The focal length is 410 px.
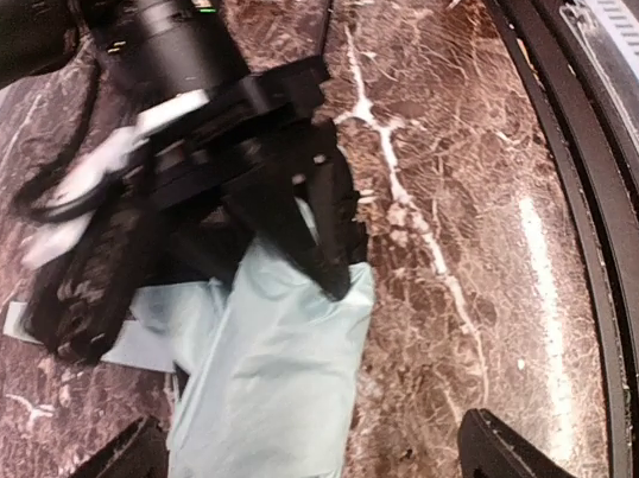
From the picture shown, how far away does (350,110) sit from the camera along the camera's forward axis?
26.5 centimetres

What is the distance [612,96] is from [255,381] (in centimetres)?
26.8

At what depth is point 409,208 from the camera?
22.4 centimetres

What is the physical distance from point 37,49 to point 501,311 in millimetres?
230

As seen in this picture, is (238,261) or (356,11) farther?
(356,11)

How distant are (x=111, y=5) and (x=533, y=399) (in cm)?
24.7

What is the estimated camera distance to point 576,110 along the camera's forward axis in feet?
0.708

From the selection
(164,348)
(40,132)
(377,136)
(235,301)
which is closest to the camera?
(235,301)

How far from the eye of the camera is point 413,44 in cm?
27.8

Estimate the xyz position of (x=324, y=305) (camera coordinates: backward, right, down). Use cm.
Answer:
(-16.9, 0.2, 2.8)

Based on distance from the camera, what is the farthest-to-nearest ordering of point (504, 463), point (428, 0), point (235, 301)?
point (428, 0) → point (235, 301) → point (504, 463)

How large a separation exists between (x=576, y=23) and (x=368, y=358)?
28.7 cm

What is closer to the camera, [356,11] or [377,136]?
[377,136]

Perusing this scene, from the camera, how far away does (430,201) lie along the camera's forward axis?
0.728 feet

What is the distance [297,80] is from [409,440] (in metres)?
0.163

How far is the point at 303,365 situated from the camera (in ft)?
0.521

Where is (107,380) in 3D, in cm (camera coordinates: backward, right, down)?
(-23.3, -13.8, 9.4)

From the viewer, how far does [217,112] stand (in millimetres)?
123

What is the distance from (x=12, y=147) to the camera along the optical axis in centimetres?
41.9

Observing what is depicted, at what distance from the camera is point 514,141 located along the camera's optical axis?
0.221 metres

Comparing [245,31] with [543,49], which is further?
[245,31]

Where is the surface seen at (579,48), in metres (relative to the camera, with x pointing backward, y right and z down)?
(-0.231, 0.190, -0.135)

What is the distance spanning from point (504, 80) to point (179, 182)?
22.2 cm
